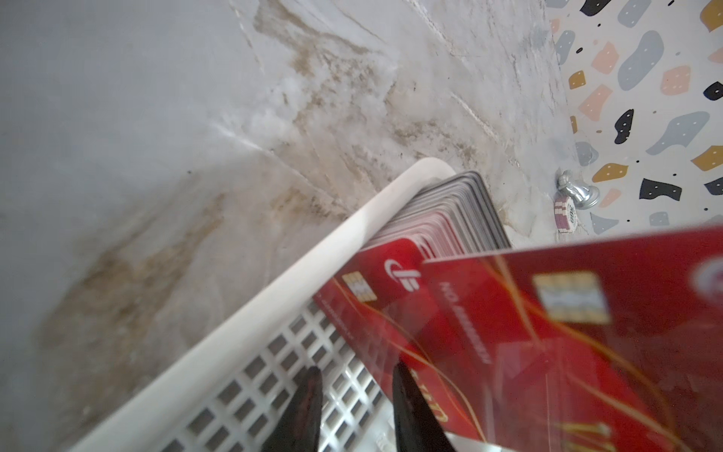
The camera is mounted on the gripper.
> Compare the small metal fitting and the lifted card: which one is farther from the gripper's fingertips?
The small metal fitting
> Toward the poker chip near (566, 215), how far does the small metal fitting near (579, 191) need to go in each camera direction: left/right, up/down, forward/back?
Left: 31 mm, down: 27 mm, back: 19 mm
